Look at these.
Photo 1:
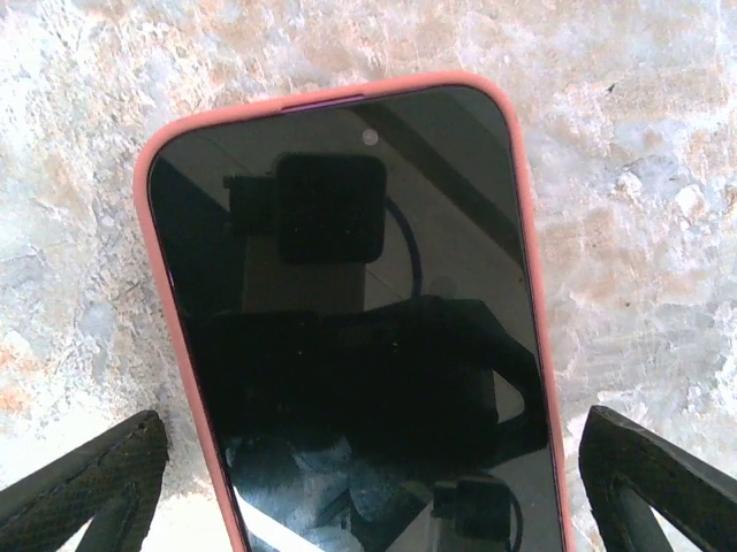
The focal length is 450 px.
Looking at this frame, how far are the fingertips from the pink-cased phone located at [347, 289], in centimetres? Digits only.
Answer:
3.1
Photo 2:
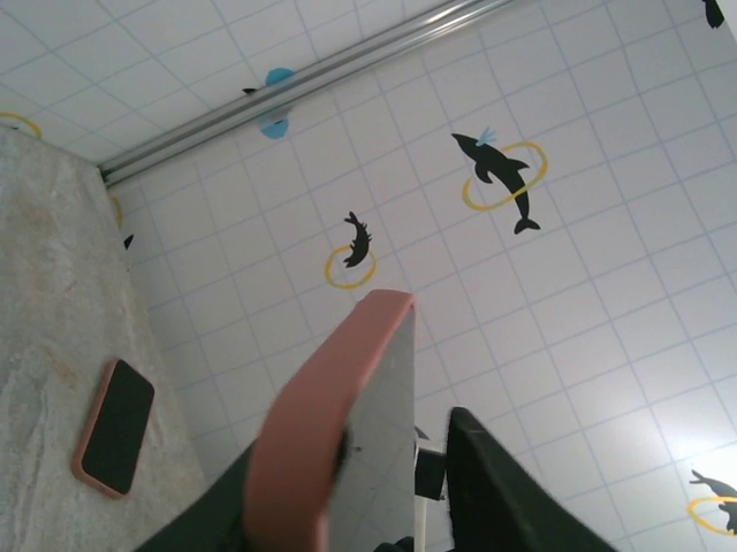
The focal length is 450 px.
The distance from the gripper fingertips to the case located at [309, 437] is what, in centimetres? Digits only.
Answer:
3.7
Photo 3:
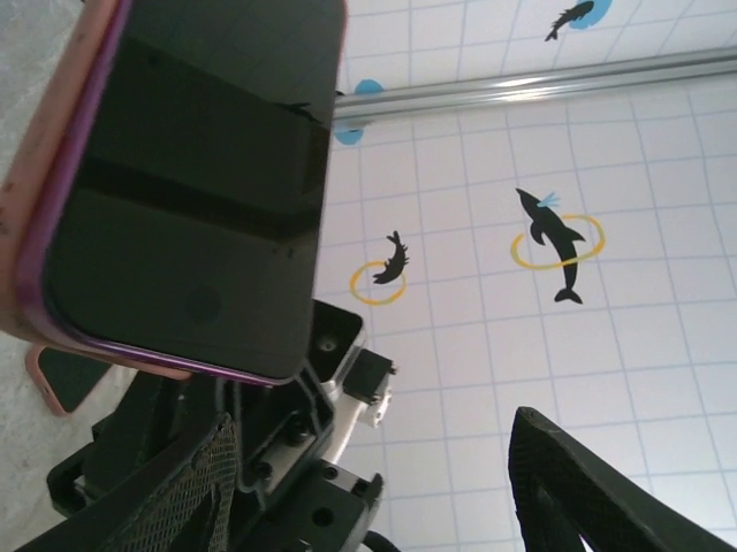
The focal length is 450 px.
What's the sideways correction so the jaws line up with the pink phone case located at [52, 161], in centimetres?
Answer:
left: 5.5
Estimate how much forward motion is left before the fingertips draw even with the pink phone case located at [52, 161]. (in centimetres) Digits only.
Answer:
0.7
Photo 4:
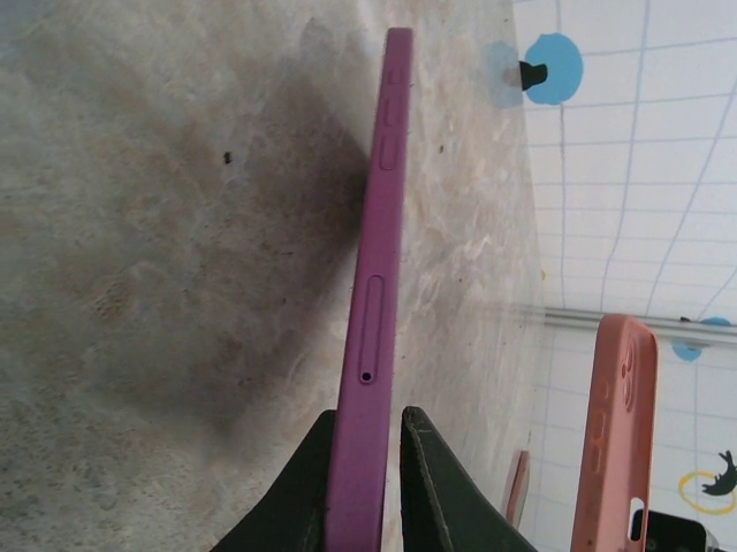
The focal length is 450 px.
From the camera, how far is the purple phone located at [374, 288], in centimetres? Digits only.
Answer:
8.2
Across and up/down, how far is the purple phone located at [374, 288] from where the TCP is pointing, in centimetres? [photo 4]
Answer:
right: 0.0, up: 3.4
